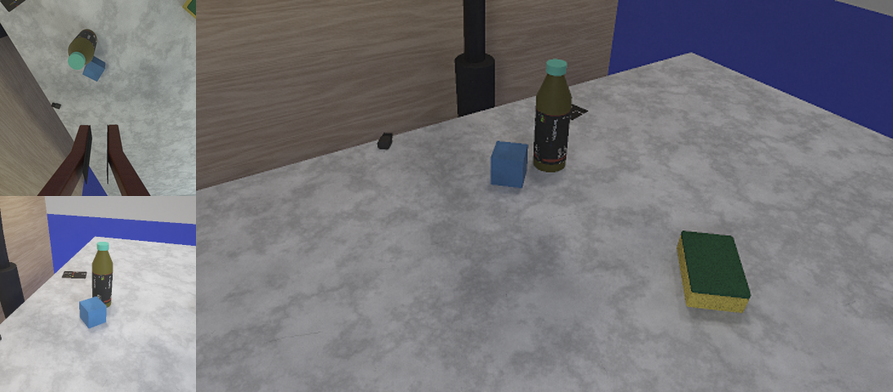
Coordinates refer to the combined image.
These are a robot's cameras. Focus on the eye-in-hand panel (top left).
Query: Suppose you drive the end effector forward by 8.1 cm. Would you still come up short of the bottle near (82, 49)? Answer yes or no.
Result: yes
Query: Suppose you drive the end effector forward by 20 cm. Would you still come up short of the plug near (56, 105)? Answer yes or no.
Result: yes
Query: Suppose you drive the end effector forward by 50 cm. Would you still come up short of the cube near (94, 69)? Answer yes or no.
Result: no
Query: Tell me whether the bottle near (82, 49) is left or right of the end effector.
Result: left
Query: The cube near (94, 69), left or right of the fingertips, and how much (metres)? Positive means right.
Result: -0.033
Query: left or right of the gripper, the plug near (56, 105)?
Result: left
